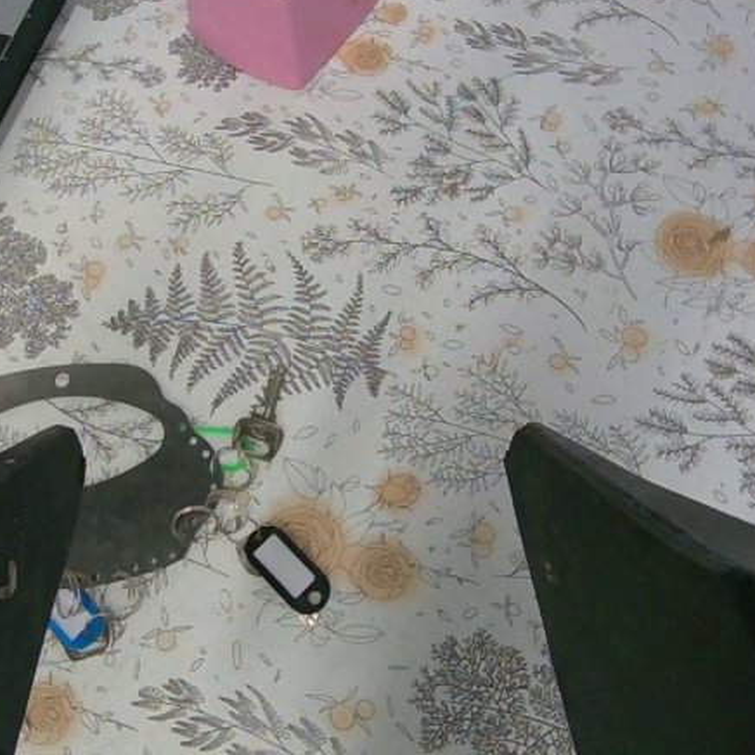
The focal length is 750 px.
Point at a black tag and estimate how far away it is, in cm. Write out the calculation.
Pixel: (277, 560)
Edges: (251, 534), (322, 605)
Apparent size = √((322 - 251)² + (605 - 534)²) = 100 px
True size ≈ 4.8 cm
Distance = focal length · true size / apparent size = 750 · 4.8 / 100 = 36.0 cm
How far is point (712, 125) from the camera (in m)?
0.43
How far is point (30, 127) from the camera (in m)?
0.47
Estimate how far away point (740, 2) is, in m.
0.46
